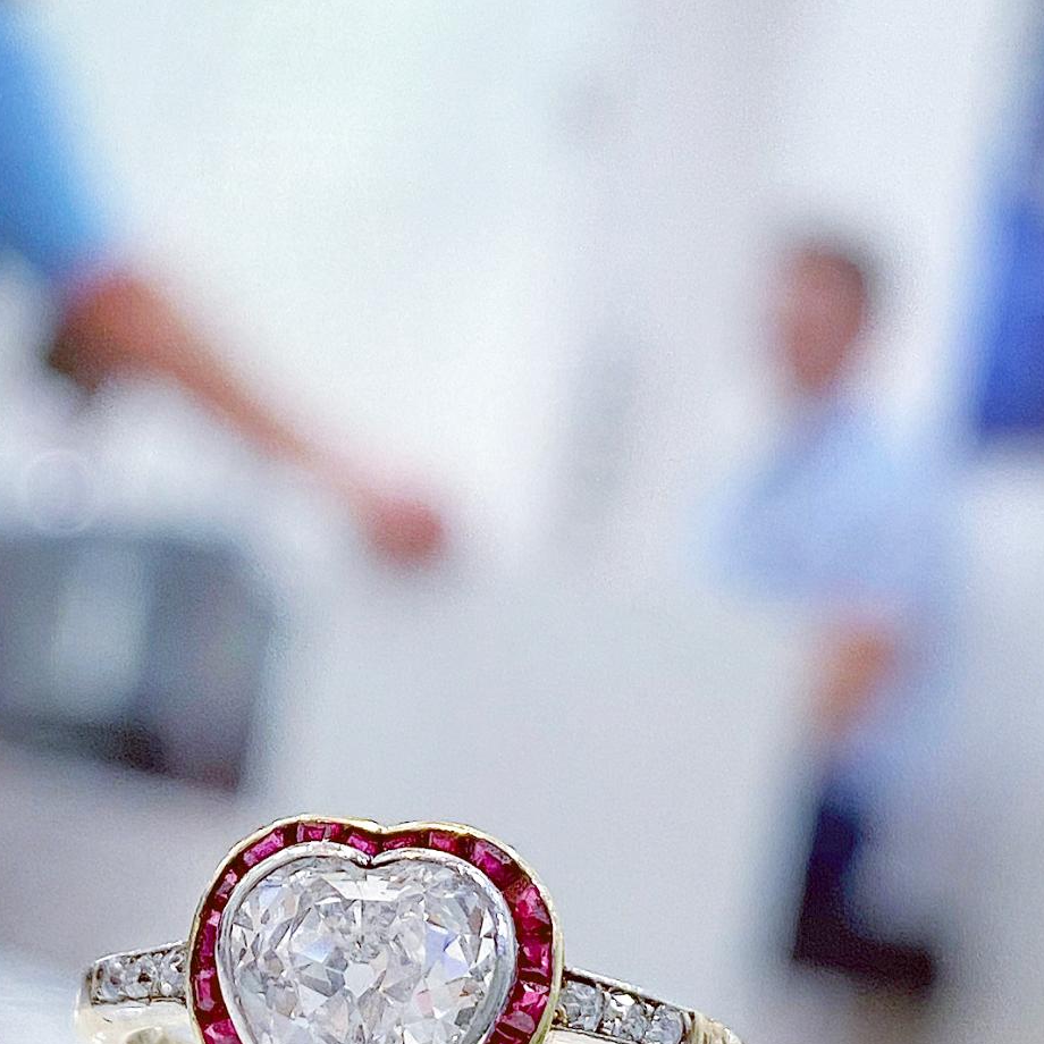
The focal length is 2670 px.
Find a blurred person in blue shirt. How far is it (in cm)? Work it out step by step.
Pixel: (857, 614)
Endpoints: (815, 236), (889, 986)
Apparent size = √((889 − 815)² + (986 − 236)²) = 754 px
Real size ≈ 100.0 cm
Distance = focal length × real size / apparent size = 2670 × 100.0 / 754 = 354.1 cm
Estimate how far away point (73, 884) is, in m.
3.498
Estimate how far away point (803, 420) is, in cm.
381.6
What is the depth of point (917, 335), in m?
3.635
